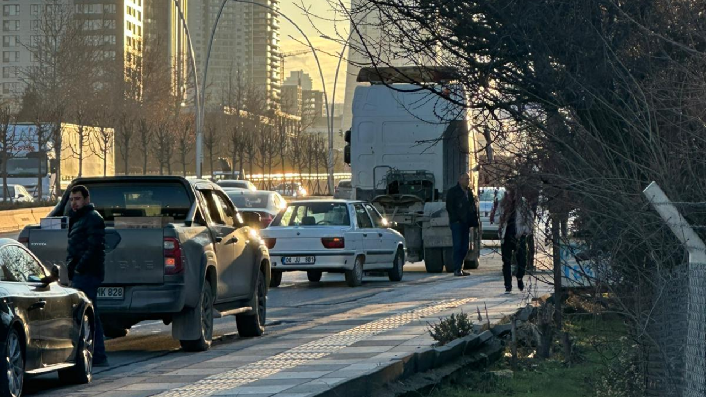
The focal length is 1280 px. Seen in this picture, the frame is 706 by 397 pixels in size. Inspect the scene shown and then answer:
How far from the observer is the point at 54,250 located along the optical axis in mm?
13016

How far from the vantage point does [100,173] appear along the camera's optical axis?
204ft

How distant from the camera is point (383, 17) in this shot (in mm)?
9344

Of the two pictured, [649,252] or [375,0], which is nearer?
[649,252]

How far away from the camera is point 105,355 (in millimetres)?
12000

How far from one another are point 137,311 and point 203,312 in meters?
0.82

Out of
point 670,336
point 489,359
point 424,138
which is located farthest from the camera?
point 424,138

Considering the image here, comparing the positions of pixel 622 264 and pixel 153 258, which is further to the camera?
pixel 153 258

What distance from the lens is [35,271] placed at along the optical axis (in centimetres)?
1064

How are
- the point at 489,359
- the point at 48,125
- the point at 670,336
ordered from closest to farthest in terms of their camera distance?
the point at 670,336
the point at 489,359
the point at 48,125

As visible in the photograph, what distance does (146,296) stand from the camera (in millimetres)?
12539

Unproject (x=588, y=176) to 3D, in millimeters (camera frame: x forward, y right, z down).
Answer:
(8398, 1544, -147)

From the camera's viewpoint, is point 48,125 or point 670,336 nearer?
point 670,336

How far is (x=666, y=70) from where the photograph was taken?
26.7 feet

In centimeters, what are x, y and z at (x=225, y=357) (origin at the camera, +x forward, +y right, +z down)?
(1242, -123, 155)

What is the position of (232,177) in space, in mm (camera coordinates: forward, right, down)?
(68250, -6430, -1133)

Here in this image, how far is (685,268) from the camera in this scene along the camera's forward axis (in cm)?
674

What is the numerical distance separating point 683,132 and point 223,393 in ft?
13.0

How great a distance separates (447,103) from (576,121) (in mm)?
2208

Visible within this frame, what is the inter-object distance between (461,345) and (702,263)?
17.2 feet

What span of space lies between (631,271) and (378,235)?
15199mm

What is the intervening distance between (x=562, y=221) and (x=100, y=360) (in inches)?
185

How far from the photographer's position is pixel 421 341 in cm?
1297
